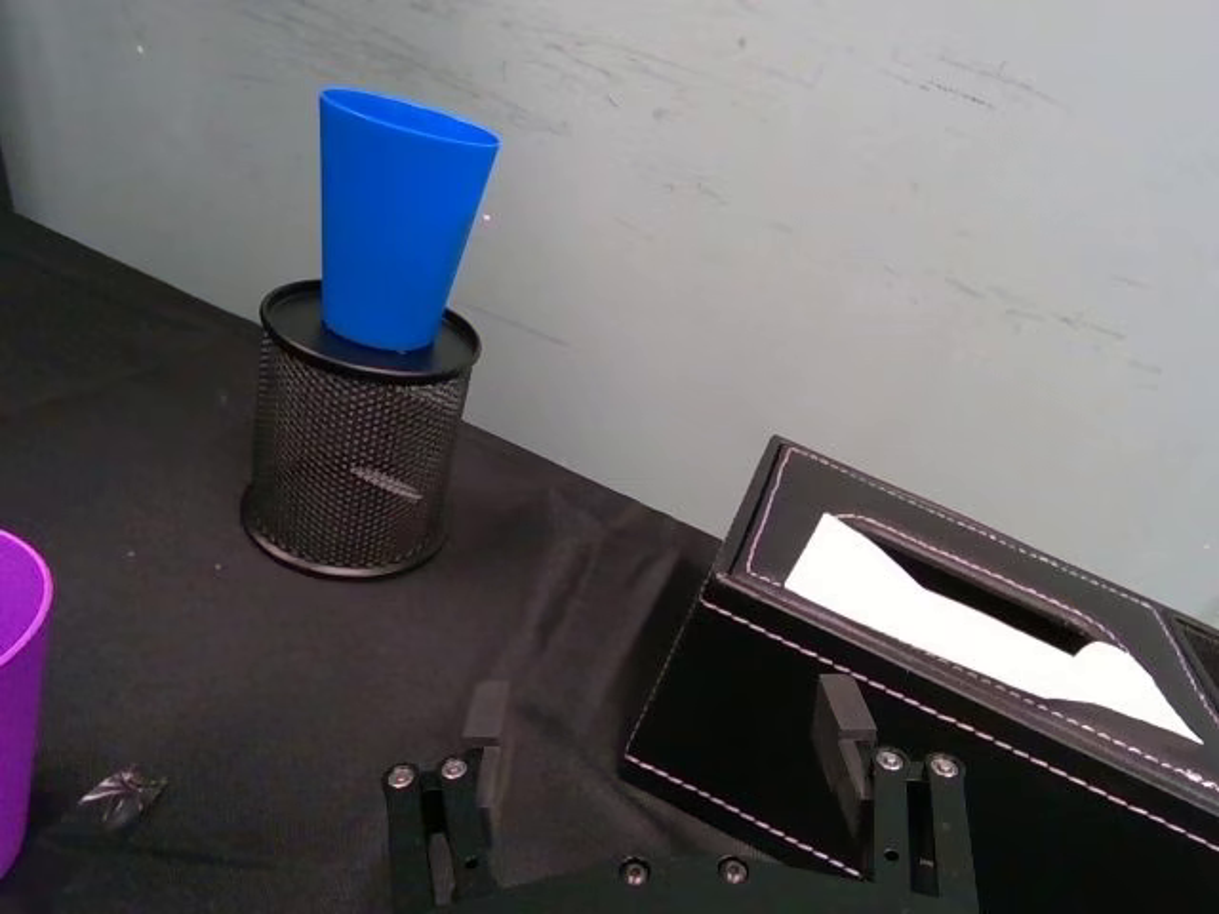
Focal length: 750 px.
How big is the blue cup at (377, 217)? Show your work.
Real span ≈ 9.4 cm
Edge pixels: (339, 334), (415, 105)
Span in the image = √((415 − 339)² + (334 − 105)²) = 241 px
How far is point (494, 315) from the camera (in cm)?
75.3
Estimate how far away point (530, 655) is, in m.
0.30
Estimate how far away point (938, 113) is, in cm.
57.0
